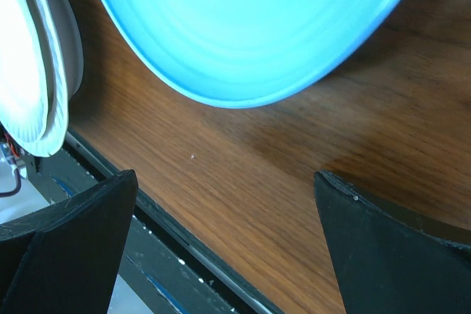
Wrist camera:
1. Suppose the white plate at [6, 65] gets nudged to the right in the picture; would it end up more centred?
Yes.
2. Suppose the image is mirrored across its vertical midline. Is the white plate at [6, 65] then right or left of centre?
Right.
